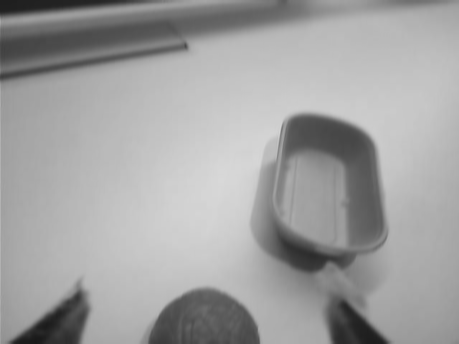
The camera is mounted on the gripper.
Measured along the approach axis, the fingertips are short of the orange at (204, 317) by three inches.
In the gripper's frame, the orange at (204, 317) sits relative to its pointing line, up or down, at four inches down.
